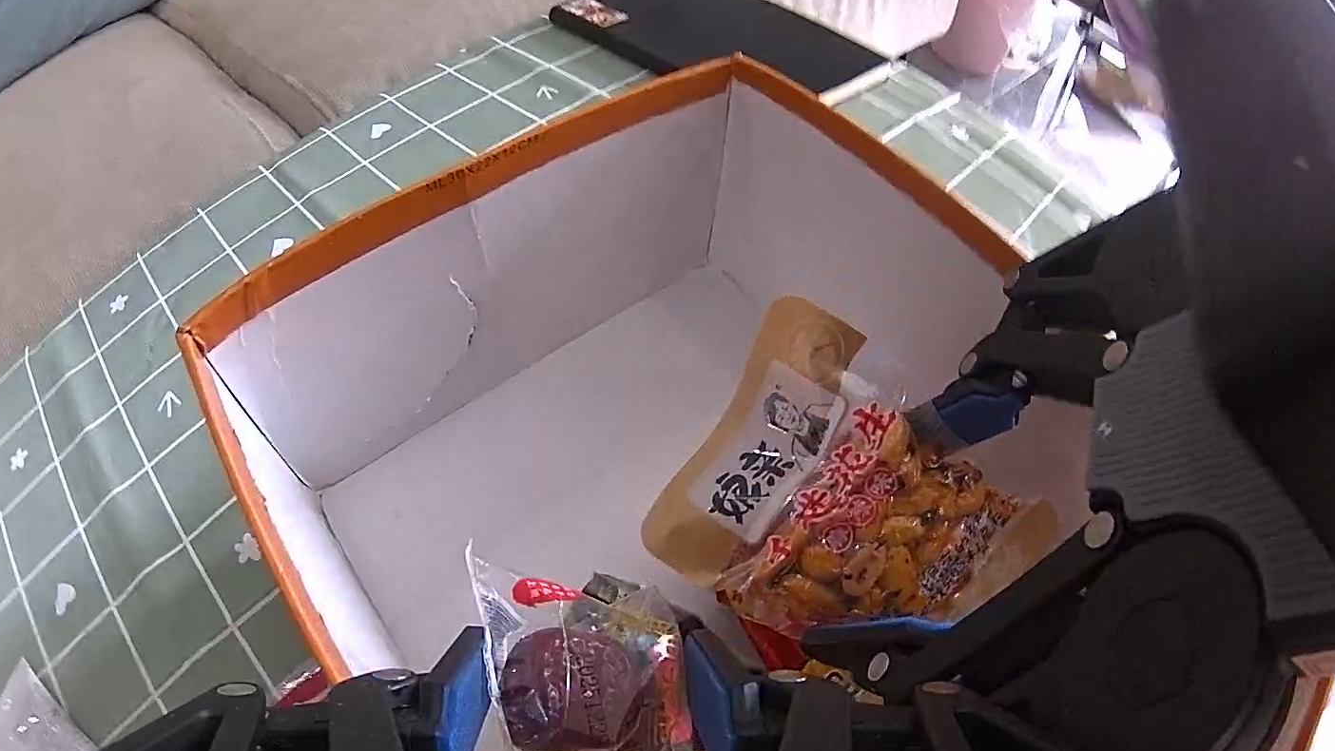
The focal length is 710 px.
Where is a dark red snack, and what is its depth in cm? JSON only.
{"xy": [570, 686], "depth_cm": 13.8}
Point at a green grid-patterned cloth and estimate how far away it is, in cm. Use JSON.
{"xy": [72, 532], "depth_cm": 26.9}
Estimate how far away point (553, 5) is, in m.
0.431
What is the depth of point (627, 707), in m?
0.137
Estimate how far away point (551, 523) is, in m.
0.266
